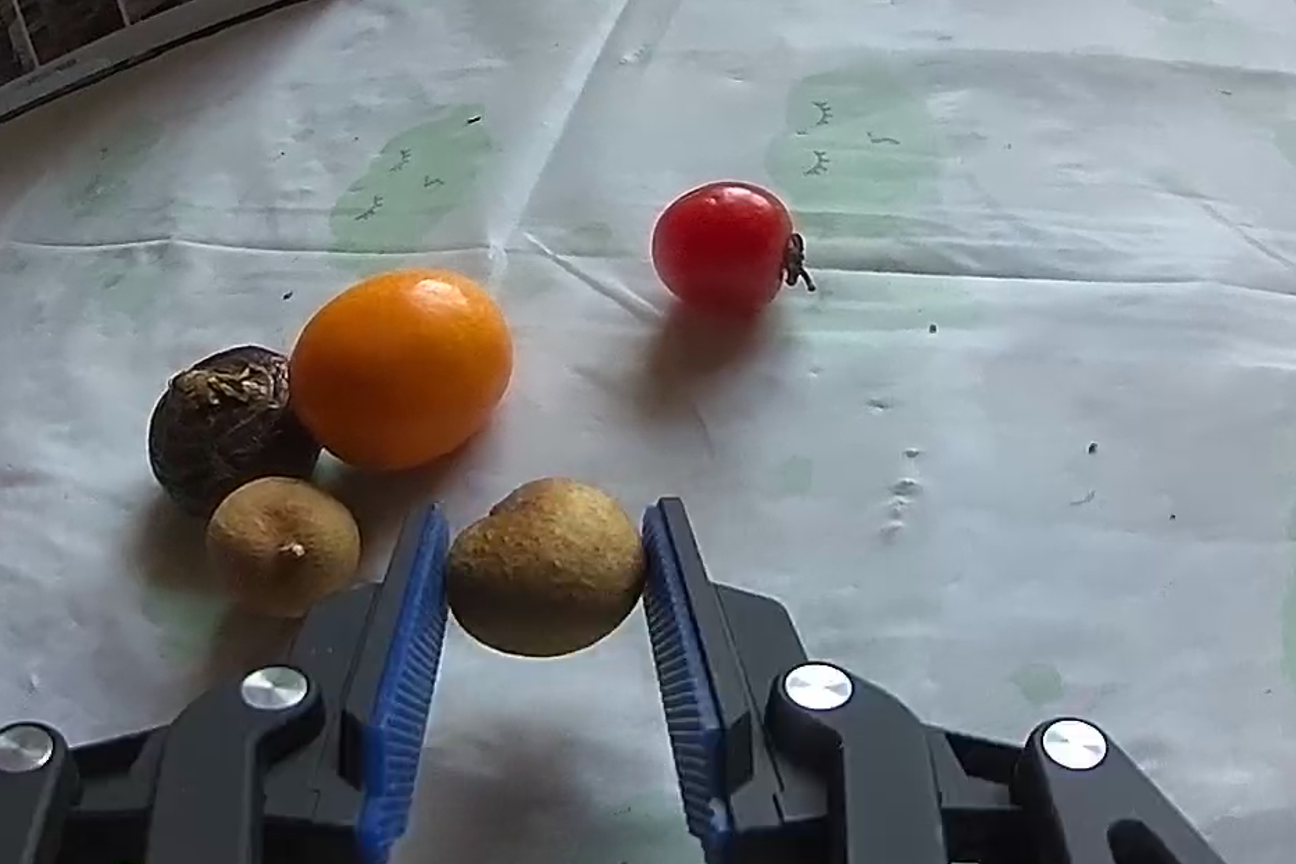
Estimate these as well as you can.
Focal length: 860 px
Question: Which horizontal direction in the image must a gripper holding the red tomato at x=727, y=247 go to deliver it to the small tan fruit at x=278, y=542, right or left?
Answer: left

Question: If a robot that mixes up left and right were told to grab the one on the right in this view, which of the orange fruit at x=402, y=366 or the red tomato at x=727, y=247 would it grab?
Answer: the orange fruit

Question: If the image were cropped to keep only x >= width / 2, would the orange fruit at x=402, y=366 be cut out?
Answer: yes

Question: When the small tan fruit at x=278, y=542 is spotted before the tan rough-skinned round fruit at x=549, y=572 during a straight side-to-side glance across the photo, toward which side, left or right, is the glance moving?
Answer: right

